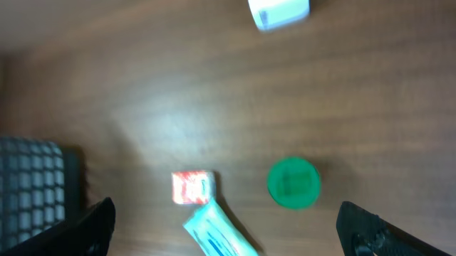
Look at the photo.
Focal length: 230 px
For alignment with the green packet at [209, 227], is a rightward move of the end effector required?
No.

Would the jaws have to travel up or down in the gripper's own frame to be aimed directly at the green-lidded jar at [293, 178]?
In the gripper frame, the vertical direction toward the green-lidded jar at [293, 178] is down.

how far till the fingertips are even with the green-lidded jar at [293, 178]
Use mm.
For the fingertips to be even with the green-lidded jar at [293, 178], the arm must advance 167 millimeters.

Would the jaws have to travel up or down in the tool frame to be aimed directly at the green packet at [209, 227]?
For pointing at the green packet at [209, 227], the required vertical shift in the end effector's frame is down.

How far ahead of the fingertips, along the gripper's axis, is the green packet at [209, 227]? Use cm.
Along the tool axis, the green packet at [209, 227] sits beyond the tool tip by 20.4 centimeters.

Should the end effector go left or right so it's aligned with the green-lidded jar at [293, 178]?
The lateral correction needed for the green-lidded jar at [293, 178] is to the right.

